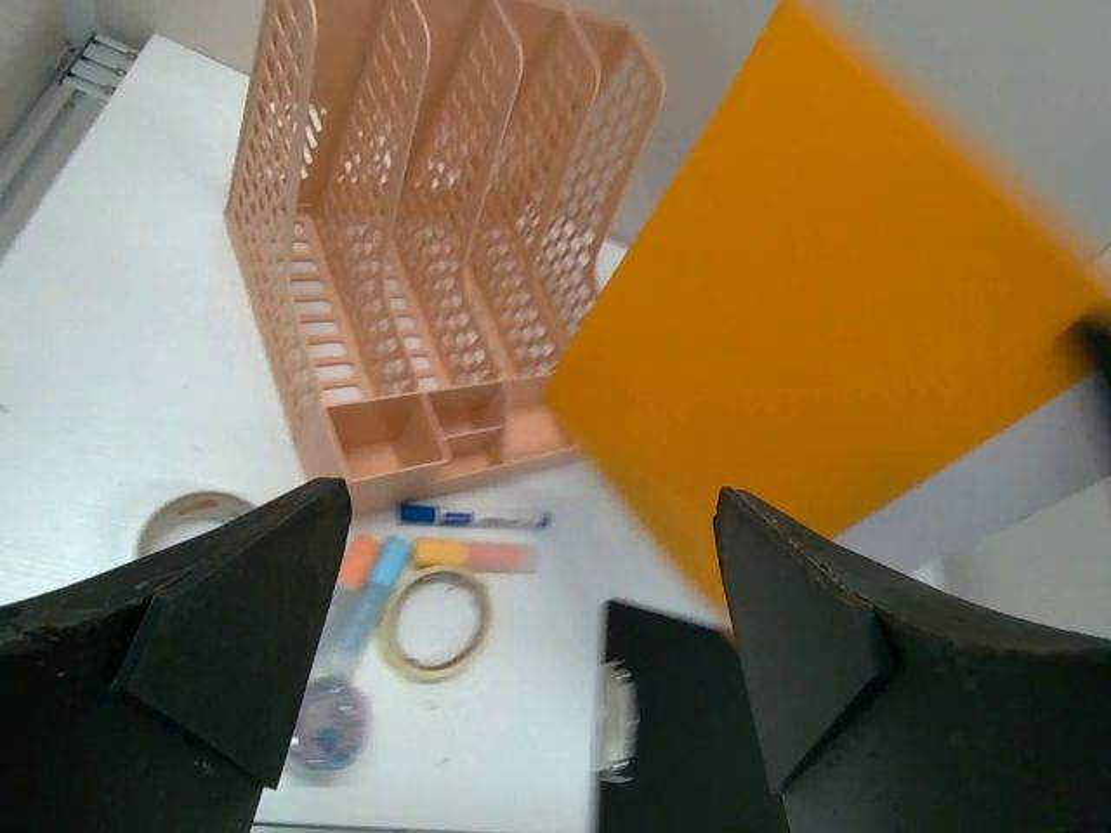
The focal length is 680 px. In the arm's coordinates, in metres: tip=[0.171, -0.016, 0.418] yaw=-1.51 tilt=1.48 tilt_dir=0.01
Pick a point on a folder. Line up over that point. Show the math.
Folder: pixel (834, 330)
Spot straight below the gripper: (239, 742)
Error right in the image ≈ 0.177 m
Error up in the image ≈ 0.150 m
Image right, in the arm's axes = (cos(yaw), sin(yaw)) = (cos(-1.51), sin(-1.51)) = (0.061, -0.998)
Image up, in the arm's axes = (-sin(yaw), cos(yaw)) = (0.998, 0.061)
Move = error right × image right + error up × image up = 0.177 × (0.061, -0.998) + 0.150 × (0.998, 0.061) = (0.160, -0.167) m
New position = tip + move = (0.171, -0.016) + (0.160, -0.167) = (0.331, -0.183) m
Length of the move = √(0.160² + (-0.167)²) = 0.231 m
Lined up before the move (within 0.02 m)? 0.231 ≥ 0.02, so no
